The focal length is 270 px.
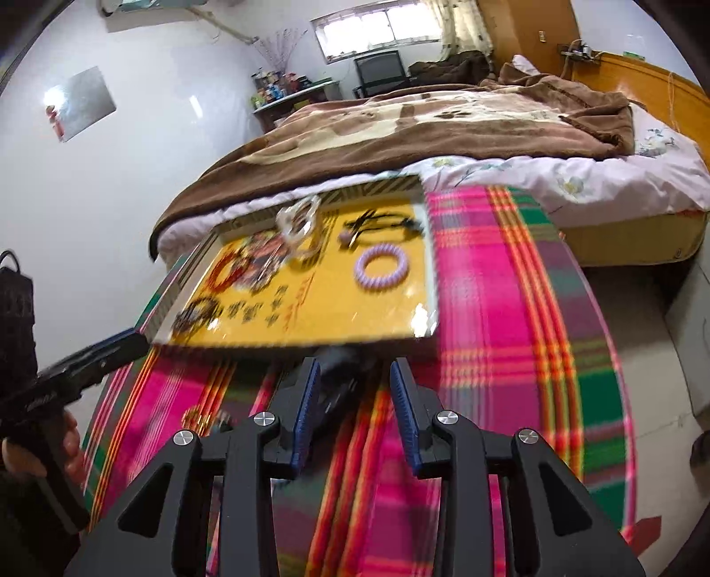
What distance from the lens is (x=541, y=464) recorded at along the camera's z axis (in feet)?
0.17

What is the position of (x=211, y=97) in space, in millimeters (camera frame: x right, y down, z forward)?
(-1102, -1563, 1488)

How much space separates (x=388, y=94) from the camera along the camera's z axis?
1356mm

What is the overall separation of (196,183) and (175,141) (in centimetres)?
102.9

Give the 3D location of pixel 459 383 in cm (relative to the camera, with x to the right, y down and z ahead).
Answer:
(6.9, 5.5, 16.2)

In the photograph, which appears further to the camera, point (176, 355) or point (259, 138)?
point (259, 138)

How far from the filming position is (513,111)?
738 millimetres

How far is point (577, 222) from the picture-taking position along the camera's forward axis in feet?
1.32

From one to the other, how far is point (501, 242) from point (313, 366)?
217 mm

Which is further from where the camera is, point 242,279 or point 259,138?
point 259,138

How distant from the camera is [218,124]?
1611 millimetres

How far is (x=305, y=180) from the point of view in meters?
0.60

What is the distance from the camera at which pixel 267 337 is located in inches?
9.29

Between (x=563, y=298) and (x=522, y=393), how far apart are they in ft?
0.30

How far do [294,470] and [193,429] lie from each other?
0.621 feet

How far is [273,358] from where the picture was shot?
205 mm

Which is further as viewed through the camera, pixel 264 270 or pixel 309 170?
pixel 309 170
